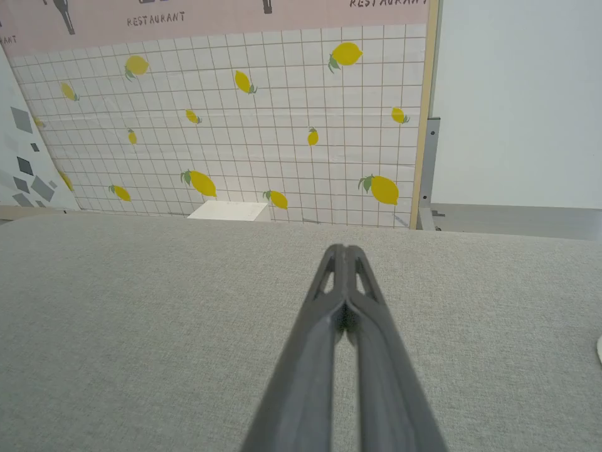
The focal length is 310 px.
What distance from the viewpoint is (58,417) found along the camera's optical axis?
0.754 feet

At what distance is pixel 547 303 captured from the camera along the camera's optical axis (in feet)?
0.87

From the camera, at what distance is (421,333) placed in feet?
0.82

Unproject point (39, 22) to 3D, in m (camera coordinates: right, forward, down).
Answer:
(-0.761, 0.931, -0.592)

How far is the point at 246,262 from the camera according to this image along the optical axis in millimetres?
370

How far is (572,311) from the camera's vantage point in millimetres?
253

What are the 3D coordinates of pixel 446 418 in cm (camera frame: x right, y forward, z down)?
(9.4, 19.0, 12.5)

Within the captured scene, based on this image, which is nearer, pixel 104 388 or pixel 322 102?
pixel 104 388

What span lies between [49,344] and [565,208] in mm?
1309

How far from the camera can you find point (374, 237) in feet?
1.32

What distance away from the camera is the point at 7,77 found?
3.467ft

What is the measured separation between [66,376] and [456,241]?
0.42 m

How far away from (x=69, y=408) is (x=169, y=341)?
0.08 m

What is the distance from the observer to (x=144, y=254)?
412mm

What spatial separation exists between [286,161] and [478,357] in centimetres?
79.5

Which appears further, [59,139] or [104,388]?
[59,139]

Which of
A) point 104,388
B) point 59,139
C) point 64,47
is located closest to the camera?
point 104,388

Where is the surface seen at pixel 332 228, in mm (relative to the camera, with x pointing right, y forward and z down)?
(46, 437, 3)

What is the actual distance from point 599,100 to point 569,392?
98.2 centimetres

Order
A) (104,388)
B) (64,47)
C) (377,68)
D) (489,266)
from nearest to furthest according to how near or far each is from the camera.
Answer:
(104,388) → (489,266) → (377,68) → (64,47)

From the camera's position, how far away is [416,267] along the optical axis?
0.33m

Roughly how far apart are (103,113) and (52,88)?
0.597 feet

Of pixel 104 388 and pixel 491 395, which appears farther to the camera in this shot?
pixel 104 388
